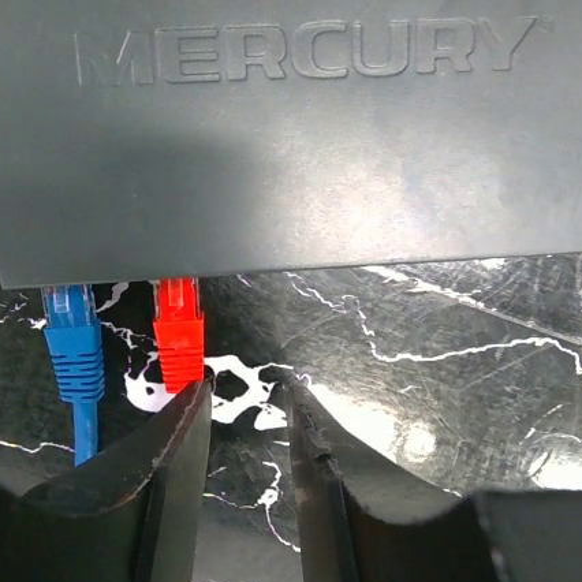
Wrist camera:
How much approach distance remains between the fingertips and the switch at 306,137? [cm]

About 3.3 centimeters

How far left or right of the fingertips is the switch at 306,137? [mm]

Right: 14 millimeters

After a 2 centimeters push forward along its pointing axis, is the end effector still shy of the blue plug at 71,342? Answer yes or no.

No

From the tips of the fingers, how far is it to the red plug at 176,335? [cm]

About 2.7 centimeters

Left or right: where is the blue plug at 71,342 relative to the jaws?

Left

